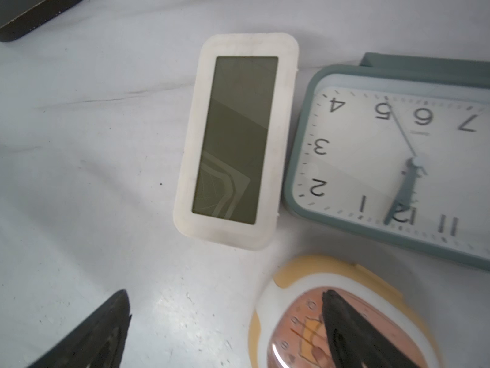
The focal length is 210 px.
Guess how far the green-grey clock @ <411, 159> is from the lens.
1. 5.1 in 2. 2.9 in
1. 5.1 in

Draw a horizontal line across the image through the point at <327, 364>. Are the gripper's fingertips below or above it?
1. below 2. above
2. above

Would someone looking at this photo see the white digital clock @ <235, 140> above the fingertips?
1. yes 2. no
1. yes

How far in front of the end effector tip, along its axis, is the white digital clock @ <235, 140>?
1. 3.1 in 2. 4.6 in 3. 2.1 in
1. 3.1 in

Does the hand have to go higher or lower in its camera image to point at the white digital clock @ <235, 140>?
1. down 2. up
2. up

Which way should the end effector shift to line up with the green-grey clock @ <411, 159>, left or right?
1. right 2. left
1. right

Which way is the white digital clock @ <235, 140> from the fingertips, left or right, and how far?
0.2 in right

